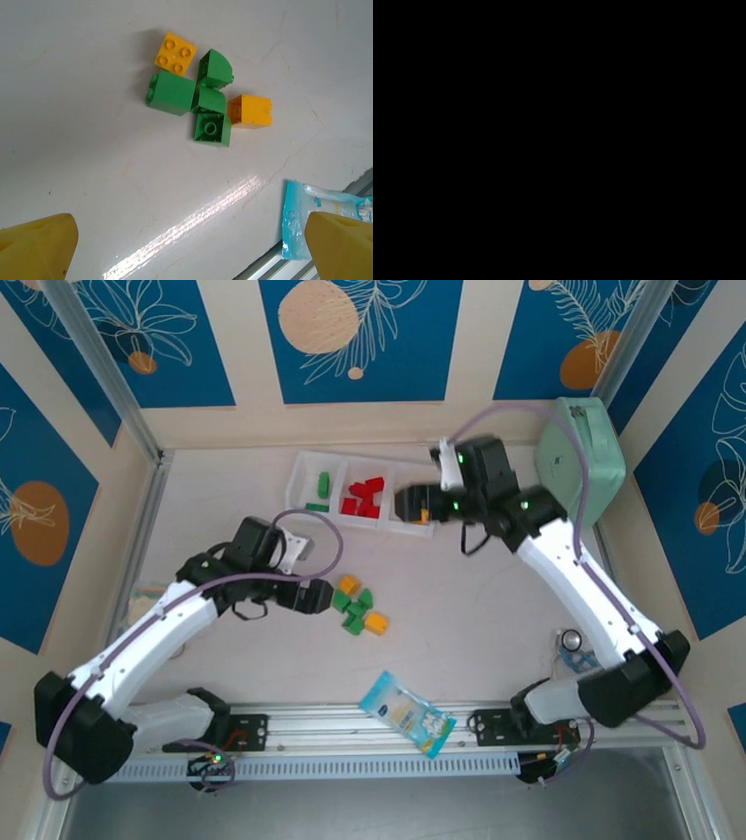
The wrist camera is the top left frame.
Input: In the wrist camera image, what side-to-side and up-down translation aligns the tool tip with the loose legos at (204, 99), in millimetres?
Output: right by 15 millimeters, then up by 7 millimeters
Input: What is the depth gap between the gripper fingertips and the loose legos at (204, 99), along the approach direction only, in millimetres?
Output: 161 millimeters
